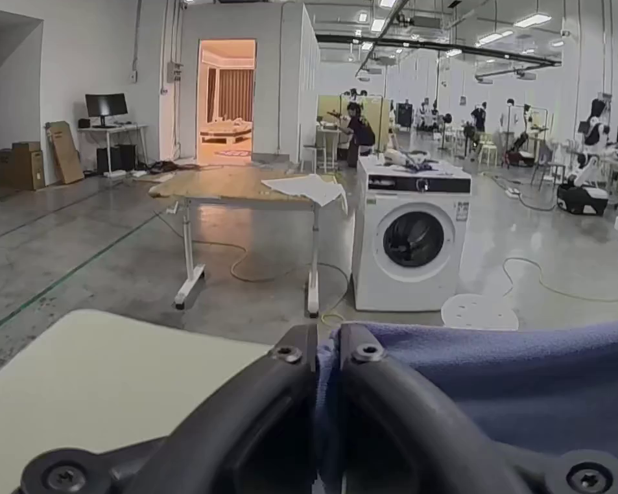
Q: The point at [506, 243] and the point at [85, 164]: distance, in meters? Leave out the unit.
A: 5.790
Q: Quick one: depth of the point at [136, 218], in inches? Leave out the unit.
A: 136.2
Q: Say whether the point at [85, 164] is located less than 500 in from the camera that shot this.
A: yes
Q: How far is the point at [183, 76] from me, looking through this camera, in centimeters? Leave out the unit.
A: 599.7
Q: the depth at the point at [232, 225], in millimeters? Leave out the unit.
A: 3475
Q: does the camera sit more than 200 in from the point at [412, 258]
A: no
